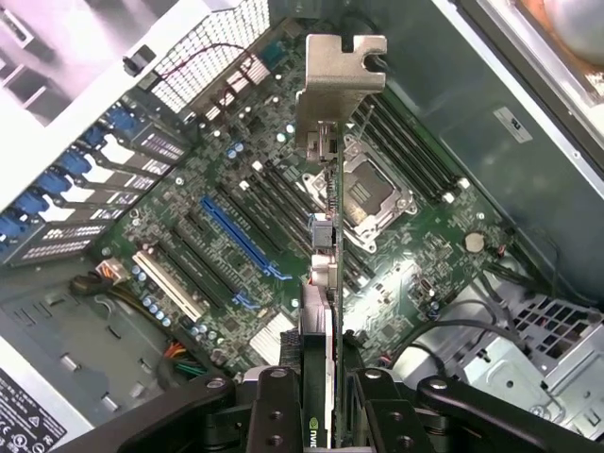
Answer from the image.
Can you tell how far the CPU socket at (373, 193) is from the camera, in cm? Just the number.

36.3

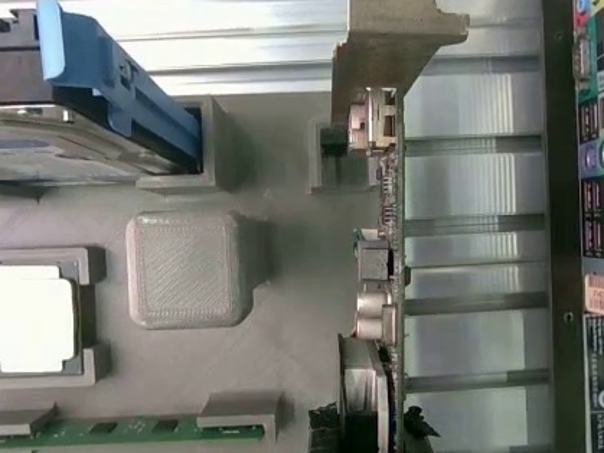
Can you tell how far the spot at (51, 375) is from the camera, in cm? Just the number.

27.0

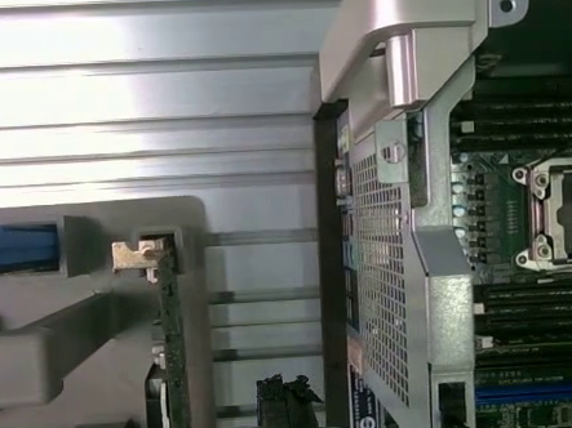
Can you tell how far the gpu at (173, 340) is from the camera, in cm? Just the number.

27.3

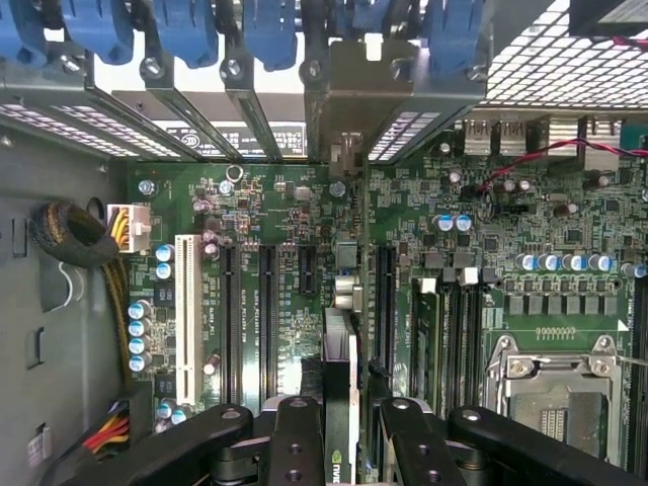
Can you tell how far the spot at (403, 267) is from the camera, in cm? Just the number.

21.2

